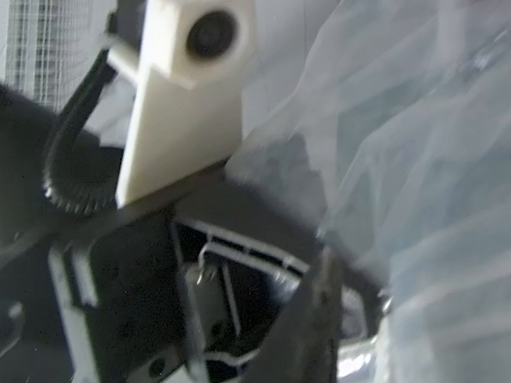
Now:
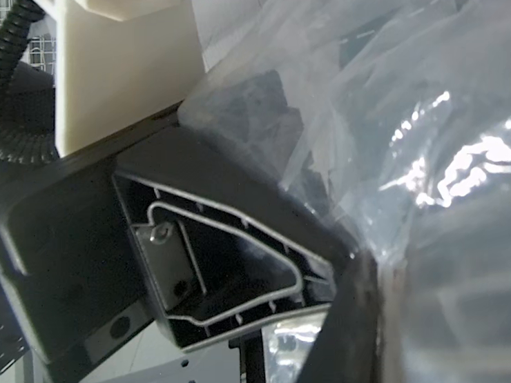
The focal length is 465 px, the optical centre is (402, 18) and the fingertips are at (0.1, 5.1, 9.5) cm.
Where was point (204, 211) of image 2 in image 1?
[250, 254]
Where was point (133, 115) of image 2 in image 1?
[184, 169]
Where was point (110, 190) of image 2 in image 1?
[167, 234]
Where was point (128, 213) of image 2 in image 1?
[180, 256]
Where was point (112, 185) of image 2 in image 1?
[169, 230]
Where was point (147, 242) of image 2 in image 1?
[194, 284]
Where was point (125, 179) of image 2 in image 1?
[180, 225]
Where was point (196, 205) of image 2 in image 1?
[243, 248]
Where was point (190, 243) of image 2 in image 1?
[230, 285]
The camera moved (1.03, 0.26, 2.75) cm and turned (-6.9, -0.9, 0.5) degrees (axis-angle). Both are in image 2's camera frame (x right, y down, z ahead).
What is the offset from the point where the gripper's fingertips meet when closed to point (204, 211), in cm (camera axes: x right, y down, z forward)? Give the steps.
Same point in image 1: (250, 254)
Lens distortion: small
With the camera's turn undone = (250, 254) rotated by (6.9, 0.9, -0.5) degrees = (267, 188)
Shift in x = 267 − 204 = 63 px
Pixels from centre = 267 − 402 = -135 px
Depth = (focal length × move right − pixels from centre × move ahead) ÷ shift = (465 × 1.03 − (-135) × 2.75) ÷ 63 = (478.95 − (-371.25)) ÷ 63 = 850.2 ÷ 63 = 13.5 cm
Right of the camera ≈ -5.8 cm
Down from the camera ≈ 5.2 cm
From the fingertips = (right, down, depth) − fingertips = (-5.8, 5.2, 13.5) − (0.1, 5.1, 9.5) = (-5.9, 0.1, 4.0) cm
If I closed now, would that point be between the fingertips? no
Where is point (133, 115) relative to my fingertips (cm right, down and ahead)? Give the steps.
Same point in image 1: (184, 169)
Lens distortion: small
With the camera's turn undone = (184, 169) rotated by (6.9, 0.9, -0.5) degrees = (200, 110)
Shift in x = 200 − 133 = 67 px
Pixels from centre = 200 − 402 = -202 px
Depth = (focal length × move right − pixels from centre × move ahead) ÷ shift = (465 × 1.03 − (-202) × 2.75) ÷ 67 = (478.95 − (-555.5)) ÷ 67 = 1034.45 ÷ 67 = 15.4 cm
Right of the camera ≈ -8.9 cm
Down from the camera ≈ 3.0 cm
From the fingertips = (right, down, depth) − fingertips = (-8.9, 3.0, 15.4) − (0.1, 5.1, 9.5) = (-9.0, -2.1, 5.9) cm
If I closed now, would that point be between the fingertips? no
